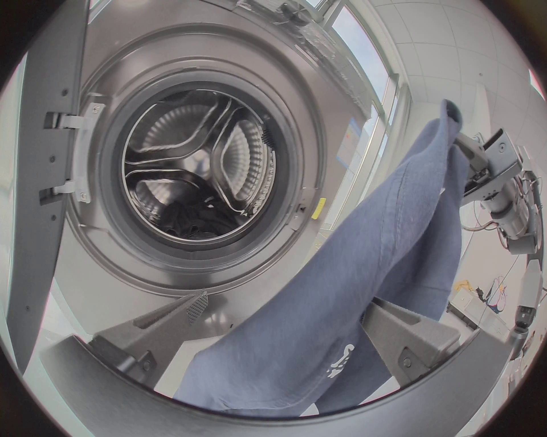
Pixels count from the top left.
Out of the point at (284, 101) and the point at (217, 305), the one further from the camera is the point at (217, 305).
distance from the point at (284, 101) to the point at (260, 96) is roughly 48 millimeters
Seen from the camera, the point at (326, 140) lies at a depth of 268 millimeters.
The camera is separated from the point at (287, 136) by 227 millimeters.
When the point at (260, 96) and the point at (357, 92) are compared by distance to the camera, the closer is the point at (260, 96).
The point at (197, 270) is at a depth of 244 millimeters.
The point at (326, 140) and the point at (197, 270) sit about 352 millimeters from each other.
